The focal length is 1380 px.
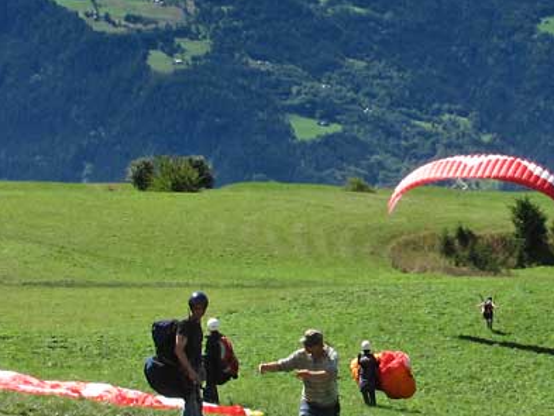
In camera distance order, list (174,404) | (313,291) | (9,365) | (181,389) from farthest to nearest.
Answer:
(313,291) → (9,365) → (174,404) → (181,389)

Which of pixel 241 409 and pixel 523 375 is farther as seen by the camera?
pixel 523 375

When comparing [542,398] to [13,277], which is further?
[13,277]

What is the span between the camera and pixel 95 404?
1198 inches

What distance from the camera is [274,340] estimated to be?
4986 cm

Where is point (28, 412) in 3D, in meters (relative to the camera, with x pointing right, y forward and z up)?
(-5.01, 27.66, -4.13)

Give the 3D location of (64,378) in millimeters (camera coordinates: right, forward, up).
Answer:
(-6133, 39539, -4918)

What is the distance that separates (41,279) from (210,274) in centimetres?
1087

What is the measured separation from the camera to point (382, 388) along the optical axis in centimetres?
3853

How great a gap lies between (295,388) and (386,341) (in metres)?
11.8

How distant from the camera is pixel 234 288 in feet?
236

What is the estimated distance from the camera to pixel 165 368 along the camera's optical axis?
81.1 feet

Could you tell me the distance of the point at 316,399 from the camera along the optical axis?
2321 cm

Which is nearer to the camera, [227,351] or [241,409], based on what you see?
[227,351]

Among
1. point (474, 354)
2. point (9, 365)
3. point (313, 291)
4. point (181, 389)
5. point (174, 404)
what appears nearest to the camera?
point (181, 389)

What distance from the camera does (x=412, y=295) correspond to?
198ft

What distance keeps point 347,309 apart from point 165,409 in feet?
84.3

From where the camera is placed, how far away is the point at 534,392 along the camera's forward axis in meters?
43.3

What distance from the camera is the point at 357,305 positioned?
57414mm

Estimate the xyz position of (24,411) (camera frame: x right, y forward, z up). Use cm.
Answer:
(-510, 2772, -411)

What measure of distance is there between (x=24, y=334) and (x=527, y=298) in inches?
872

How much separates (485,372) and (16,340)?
51.9 ft

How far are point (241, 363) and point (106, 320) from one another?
474 inches
